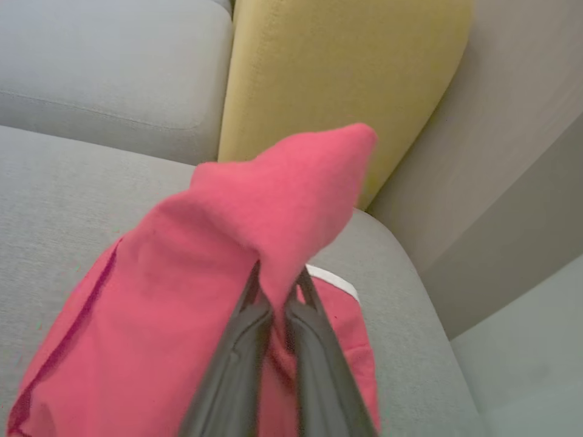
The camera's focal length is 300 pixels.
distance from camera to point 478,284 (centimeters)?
About 47.6cm
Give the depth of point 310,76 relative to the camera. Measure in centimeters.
About 41.4cm
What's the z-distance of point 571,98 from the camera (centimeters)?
About 31.7cm
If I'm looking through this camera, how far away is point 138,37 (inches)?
About 27.4in
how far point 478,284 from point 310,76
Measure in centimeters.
About 40.3cm
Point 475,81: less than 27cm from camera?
No
